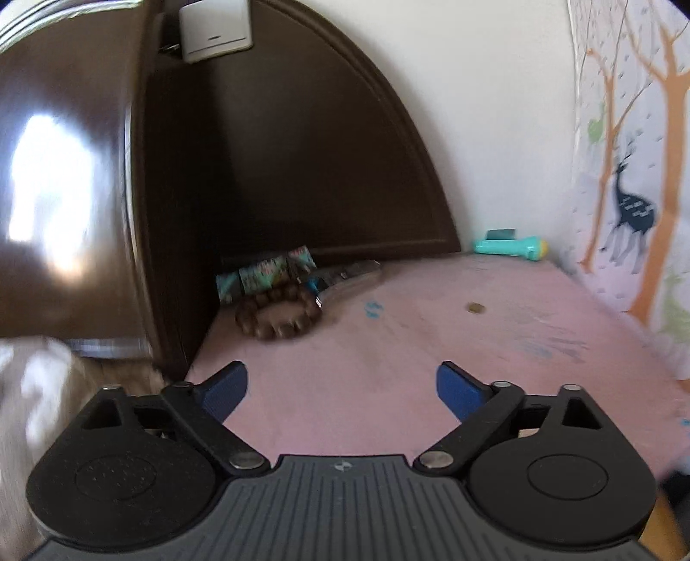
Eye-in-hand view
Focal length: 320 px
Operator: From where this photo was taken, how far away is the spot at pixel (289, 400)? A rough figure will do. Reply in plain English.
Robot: Seen from the camera, the spot at pixel (289, 400) lies at a depth of 24 centimeters.
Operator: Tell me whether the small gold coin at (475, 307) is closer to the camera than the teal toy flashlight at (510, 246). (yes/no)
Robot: yes
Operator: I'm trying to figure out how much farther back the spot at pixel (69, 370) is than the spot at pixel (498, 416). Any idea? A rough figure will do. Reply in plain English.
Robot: The difference in camera distance, the spot at pixel (69, 370) minus the spot at pixel (498, 416), is 14 centimeters.
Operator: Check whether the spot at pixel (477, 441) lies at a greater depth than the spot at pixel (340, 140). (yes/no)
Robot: no
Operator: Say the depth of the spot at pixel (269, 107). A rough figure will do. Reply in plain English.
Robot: From the look of it, the spot at pixel (269, 107) is 33 centimeters from the camera.
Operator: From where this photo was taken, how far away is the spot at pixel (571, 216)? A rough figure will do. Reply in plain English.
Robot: The spot at pixel (571, 216) has a depth from the camera of 41 centimeters.
